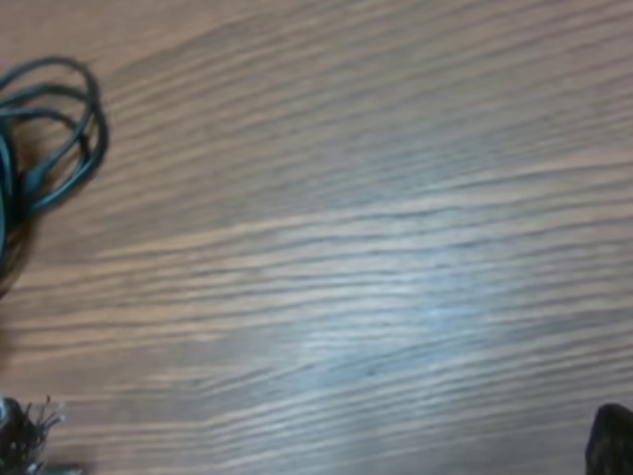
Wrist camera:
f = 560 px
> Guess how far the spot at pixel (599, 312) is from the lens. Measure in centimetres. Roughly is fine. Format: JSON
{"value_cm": 24}
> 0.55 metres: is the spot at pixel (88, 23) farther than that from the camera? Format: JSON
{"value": false}
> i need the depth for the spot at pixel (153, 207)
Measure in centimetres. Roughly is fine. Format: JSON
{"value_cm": 30}
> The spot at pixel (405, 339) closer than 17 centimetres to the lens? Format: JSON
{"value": false}
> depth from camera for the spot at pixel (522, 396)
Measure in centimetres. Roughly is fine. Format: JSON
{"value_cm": 24}
